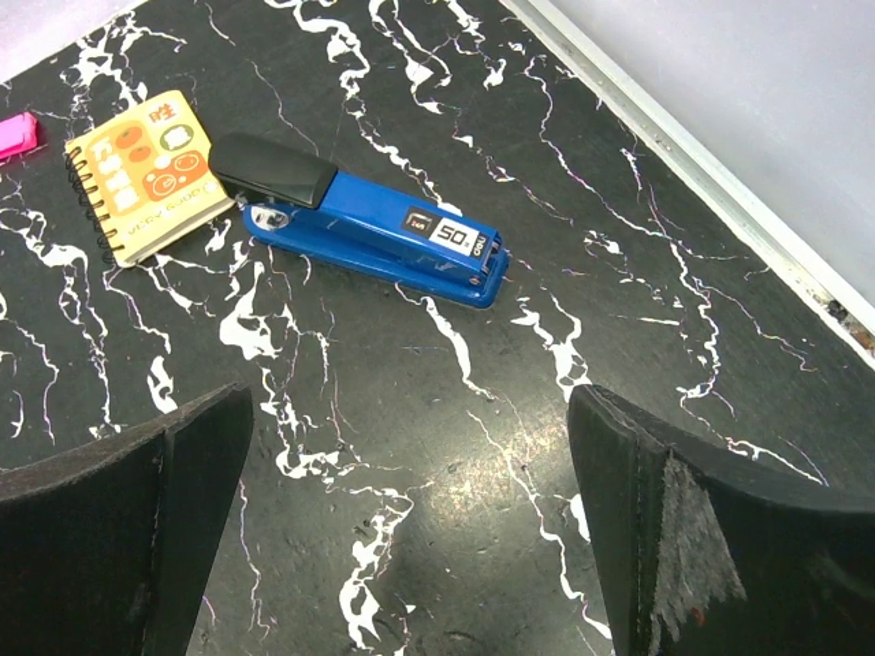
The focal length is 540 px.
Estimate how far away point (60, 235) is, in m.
0.329
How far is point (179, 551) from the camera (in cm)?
10.5
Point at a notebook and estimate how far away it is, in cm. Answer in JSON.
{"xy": [144, 183], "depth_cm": 31.8}
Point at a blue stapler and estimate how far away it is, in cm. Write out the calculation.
Location: (315, 211)
Edges: (215, 174), (503, 270)
Size in the image = √((503 − 215)² + (270 − 174)²) = 304 px
Actual size ≈ 14.5 cm
Depth = focal length × actual size ÷ size in the image = 540 × 14.5 ÷ 304 = 25.8 cm
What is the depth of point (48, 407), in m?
0.289
